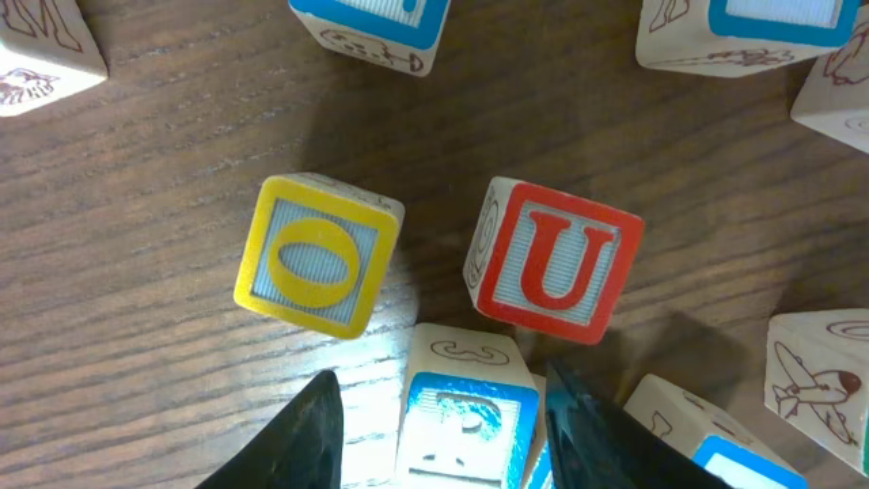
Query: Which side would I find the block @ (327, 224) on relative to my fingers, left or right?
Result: Left.
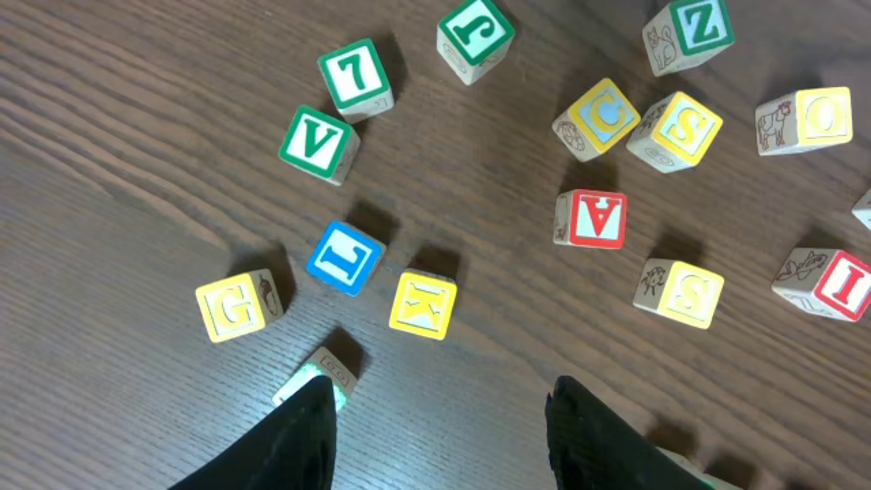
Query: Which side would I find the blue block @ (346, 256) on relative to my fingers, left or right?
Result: Left.
